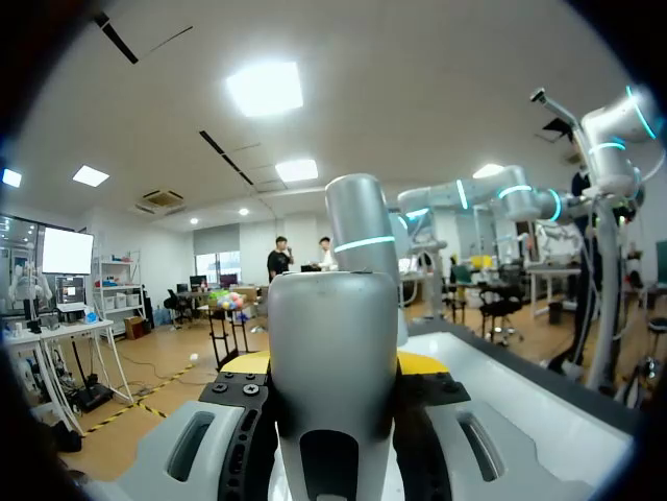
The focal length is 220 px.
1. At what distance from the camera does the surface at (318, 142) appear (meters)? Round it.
2.55 m
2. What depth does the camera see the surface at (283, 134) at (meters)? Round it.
2.26 m
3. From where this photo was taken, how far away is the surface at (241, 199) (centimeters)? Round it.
390 cm
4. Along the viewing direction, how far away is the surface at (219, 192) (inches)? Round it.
139 in
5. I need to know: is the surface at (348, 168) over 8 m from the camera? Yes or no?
No
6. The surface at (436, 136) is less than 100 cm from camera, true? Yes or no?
No
